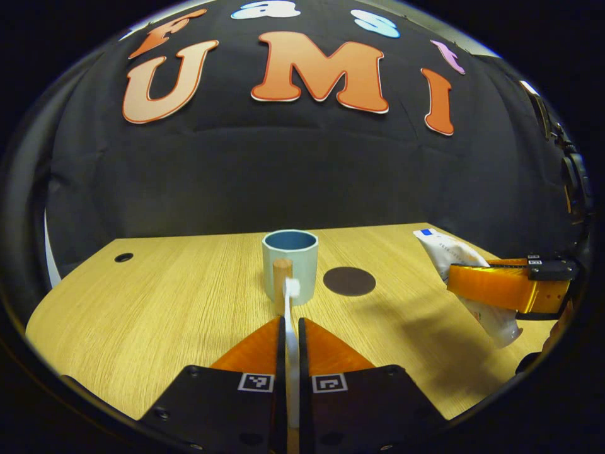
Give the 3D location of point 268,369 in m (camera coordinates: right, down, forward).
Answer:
(-0.013, 0.071, 0.067)

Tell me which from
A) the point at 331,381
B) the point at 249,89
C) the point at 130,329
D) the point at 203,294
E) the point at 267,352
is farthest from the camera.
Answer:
the point at 249,89

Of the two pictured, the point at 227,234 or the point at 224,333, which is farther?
the point at 227,234

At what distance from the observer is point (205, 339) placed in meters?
0.180

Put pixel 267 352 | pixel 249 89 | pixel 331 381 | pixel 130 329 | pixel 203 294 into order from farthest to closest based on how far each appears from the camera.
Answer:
pixel 249 89 → pixel 203 294 → pixel 130 329 → pixel 267 352 → pixel 331 381

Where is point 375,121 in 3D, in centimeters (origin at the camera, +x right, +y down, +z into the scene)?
(21.1, -33.2, 46.6)

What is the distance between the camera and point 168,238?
1.559ft

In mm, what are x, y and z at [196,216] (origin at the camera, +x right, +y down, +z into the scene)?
(-279, -33, 480)

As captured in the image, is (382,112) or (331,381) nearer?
(331,381)

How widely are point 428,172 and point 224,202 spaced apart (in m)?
0.613

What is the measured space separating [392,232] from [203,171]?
1.770 ft

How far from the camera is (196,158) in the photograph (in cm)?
42.5

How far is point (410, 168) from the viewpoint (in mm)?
517

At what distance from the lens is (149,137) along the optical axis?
0.369 m

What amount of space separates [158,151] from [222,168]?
0.636 ft

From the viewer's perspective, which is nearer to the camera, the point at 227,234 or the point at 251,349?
the point at 251,349

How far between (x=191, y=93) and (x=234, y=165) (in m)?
0.271

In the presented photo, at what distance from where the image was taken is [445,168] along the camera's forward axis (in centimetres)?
53.1

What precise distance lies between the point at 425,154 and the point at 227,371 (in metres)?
0.682

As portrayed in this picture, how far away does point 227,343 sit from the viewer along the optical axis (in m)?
0.179

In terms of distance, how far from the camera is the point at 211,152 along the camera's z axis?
0.427 metres

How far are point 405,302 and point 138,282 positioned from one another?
0.445 meters

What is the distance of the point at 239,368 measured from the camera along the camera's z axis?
6.6 cm
